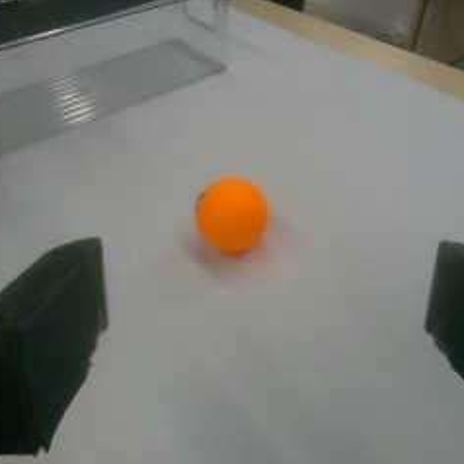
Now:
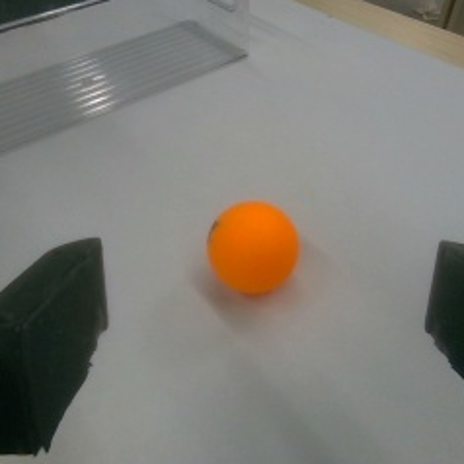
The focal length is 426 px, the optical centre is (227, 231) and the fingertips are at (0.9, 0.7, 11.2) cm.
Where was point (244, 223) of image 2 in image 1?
[224, 195]
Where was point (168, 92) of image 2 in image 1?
[158, 99]
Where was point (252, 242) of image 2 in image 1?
[231, 208]
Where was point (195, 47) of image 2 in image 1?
[181, 61]
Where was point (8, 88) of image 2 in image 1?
[20, 94]
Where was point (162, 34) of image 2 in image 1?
[152, 50]
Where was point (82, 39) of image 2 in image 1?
[83, 54]
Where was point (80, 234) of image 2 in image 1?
[81, 229]
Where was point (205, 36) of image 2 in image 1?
[189, 51]
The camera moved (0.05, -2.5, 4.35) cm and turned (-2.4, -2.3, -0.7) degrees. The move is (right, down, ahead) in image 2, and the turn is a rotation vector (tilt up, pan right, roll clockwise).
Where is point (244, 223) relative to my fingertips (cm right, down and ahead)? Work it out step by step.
Match in image 1: (224, 195)
Lens distortion: small
Without the rotation = (224, 195) rotated by (2.4, 2.3, 0.7) degrees = (242, 177)
Shift in y = 177 - 223 = -46 px
Pixels from centre = 177 - 231 = -54 px
Depth = (focal length * move down - pixels from centre * move ahead) / shift = (426 * (-2.5) - (-54) * 4.35) / (-46) = (-1065 - (-234.9)) / (-46) = -830.1 / (-46) = 18.0 cm
Right of the camera = (x - centre x) * depth / focal length = (244 - 227) * 18.0 / 426 = 0.7 cm
Down from the camera = (y - centre y) * depth / focal length = (223 - 231) * 18.0 / 426 = -0.3 cm
From the fingertips = (right, down, depth) - fingertips = (0.7, -0.3, 18.0) - (0.9, 0.7, 11.2) = (-0.2, -1.0, 6.8) cm
Between the fingers? no
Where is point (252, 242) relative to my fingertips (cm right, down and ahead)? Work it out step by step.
Match in image 1: (231, 208)
Lens distortion: small
Without the rotation = (231, 208) rotated by (2.4, 2.3, 0.7) degrees = (249, 190)
Shift in y = 190 - 242 = -52 px
Pixels from centre = 190 - 231 = -41 px
Depth = (focal length * move down - pixels from centre * move ahead) / shift = (426 * (-2.5) - (-41) * 4.35) / (-52) = (-1065 - (-178.35)) / (-52) = -886.65 / (-52) = 17.1 cm
Right of the camera = (x - centre x) * depth / focal length = (252 - 227) * 17.1 / 426 = 1.0 cm
Down from the camera = (y - centre y) * depth / focal length = (242 - 231) * 17.1 / 426 = 0.4 cm
From the fingertips = (right, down, depth) - fingertips = (1.0, 0.4, 17.1) - (0.9, 0.7, 11.2) = (0.1, -0.3, 5.9) cm
Between the fingers? no
